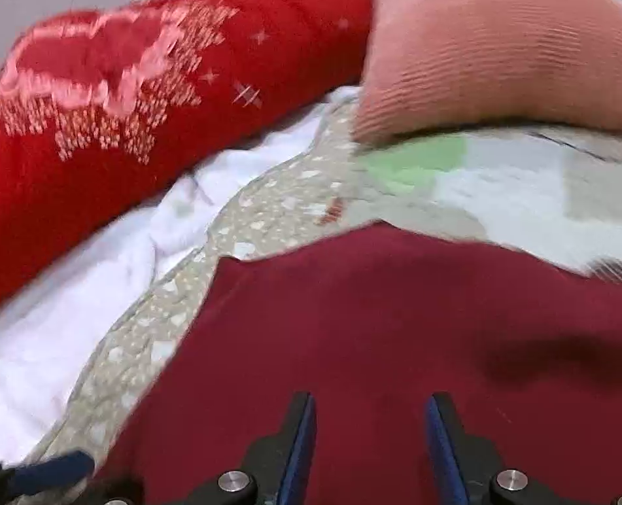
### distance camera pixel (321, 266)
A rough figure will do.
214 mm.

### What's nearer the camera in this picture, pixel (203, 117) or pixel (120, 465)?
Pixel (120, 465).

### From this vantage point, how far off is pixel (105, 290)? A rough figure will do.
319 mm.

